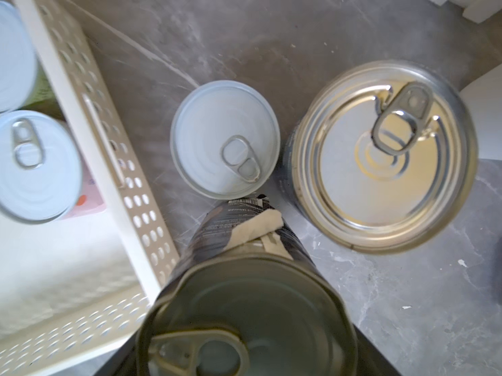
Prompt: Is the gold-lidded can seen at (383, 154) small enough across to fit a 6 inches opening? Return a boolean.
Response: true

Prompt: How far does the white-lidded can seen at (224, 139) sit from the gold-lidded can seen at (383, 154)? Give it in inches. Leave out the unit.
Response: 3.7

